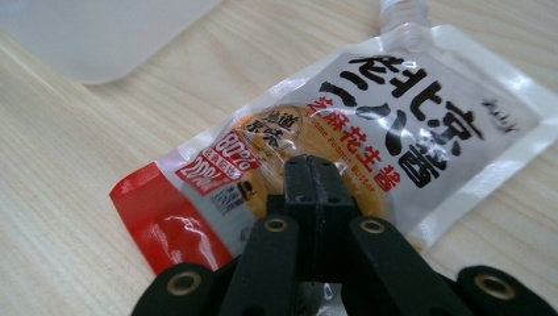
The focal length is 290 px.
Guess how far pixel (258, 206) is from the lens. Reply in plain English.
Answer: About 9.7 cm.
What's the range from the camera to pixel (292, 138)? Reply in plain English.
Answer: 10.7 cm.
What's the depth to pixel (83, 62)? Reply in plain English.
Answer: It's 13.5 cm away.
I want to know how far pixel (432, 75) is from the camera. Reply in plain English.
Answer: Depth: 12.4 cm.
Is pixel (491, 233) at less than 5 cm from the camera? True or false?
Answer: False.
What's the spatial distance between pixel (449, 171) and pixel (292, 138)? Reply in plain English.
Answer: It's about 6.5 cm.
